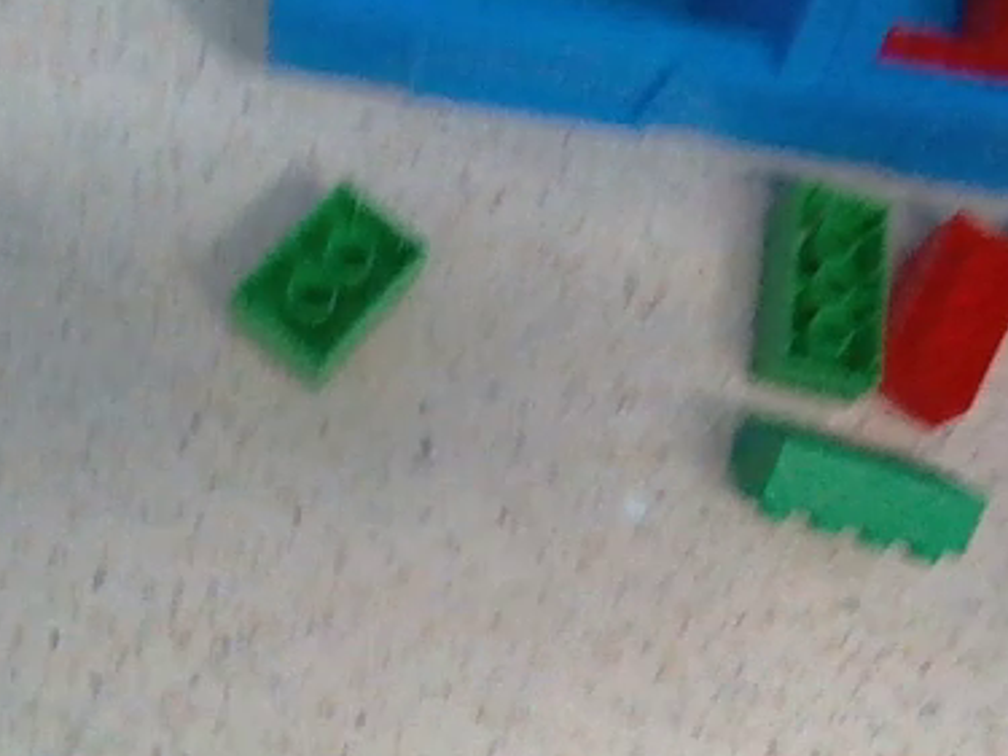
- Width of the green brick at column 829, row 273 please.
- 37 millimetres or so.
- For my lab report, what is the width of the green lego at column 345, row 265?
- About 34 millimetres.
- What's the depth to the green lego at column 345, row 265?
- Looks like 292 millimetres.
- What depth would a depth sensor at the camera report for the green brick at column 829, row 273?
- The camera is 324 millimetres from the green brick at column 829, row 273.
